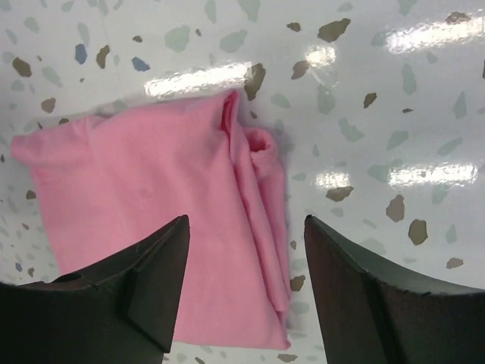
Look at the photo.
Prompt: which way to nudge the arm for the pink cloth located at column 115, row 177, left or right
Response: Left

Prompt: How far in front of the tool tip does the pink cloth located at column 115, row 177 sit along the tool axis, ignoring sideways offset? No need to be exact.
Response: 8 centimeters

